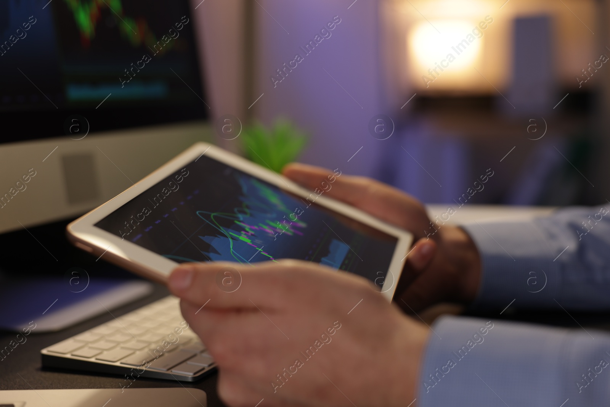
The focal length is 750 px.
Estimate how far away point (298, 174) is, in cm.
71.8
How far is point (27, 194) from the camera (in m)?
0.62
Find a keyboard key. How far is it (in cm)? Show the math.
Pixel: (170, 361)
Endpoints: (150, 367), (191, 353)
Span in the image = sqrt((191 - 150)^2 + (367 - 353)^2) = 43 px
Actual span: about 3.1 cm
Distance from the camera = focal length * actual span / span in the image = 750 * 3.1 / 43 = 54.1 cm
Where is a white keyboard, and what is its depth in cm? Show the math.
Pixel: (137, 346)
Endpoints: (40, 351), (203, 344)
Span in the image = sqrt((203 - 40)^2 + (351 - 344)^2) = 163 px
Actual span: about 11.9 cm
Distance from the camera = focal length * actual span / span in the image = 750 * 11.9 / 163 = 54.8 cm
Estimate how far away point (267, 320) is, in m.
0.46
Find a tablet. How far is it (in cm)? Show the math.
Pixel: (236, 221)
Endpoints: (70, 223), (411, 238)
Span in the image = sqrt((411 - 70)^2 + (238 - 223)^2) = 341 px
Actual span: about 26.4 cm
Distance from the camera = focal length * actual span / span in the image = 750 * 26.4 / 341 = 58.1 cm
